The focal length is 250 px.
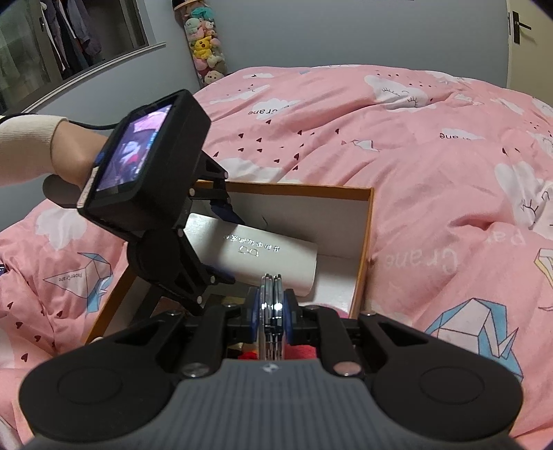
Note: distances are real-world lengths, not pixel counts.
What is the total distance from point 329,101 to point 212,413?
669mm

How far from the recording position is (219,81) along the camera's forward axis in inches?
42.15

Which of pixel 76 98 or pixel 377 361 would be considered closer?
pixel 377 361

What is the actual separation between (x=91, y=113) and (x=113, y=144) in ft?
5.377

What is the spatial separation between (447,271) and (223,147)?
0.433m

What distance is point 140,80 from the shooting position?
4.871 feet

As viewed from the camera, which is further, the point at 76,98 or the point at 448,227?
the point at 76,98

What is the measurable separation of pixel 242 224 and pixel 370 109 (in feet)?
1.627

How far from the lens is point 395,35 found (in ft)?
4.250

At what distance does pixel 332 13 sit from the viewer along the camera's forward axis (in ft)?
4.417

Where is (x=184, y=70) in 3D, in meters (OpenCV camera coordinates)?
(-0.752, -1.387, 1.832)

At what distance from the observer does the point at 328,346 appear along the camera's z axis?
6.6 centimetres

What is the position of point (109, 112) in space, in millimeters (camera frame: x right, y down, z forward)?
(-1074, -787, 1332)

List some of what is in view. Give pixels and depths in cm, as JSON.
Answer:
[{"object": "round glittery compact", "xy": [272, 305], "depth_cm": 11.3}]

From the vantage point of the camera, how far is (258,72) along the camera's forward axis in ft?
3.754

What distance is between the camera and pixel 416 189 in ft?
0.940

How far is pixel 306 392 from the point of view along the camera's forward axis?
47 mm

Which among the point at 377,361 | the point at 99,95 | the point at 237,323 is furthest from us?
the point at 99,95
